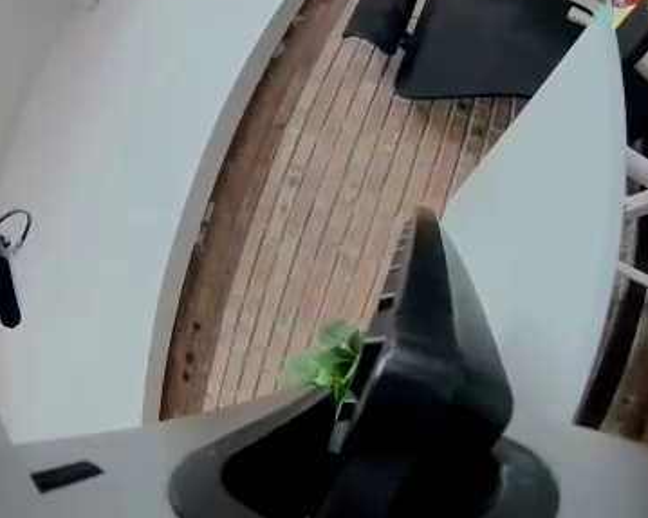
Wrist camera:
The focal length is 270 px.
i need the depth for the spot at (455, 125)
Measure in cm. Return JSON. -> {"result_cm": 68.3}
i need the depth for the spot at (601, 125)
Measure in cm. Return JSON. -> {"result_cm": 10.7}
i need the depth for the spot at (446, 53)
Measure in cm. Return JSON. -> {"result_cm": 57.9}
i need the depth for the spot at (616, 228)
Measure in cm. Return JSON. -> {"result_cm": 9.2}
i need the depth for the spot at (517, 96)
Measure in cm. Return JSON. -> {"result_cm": 49.3}
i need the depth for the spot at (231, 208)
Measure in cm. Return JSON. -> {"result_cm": 82.9}
